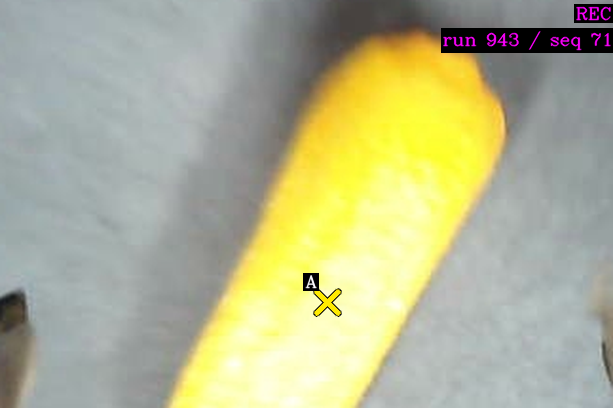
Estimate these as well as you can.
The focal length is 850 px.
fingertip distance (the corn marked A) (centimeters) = 4
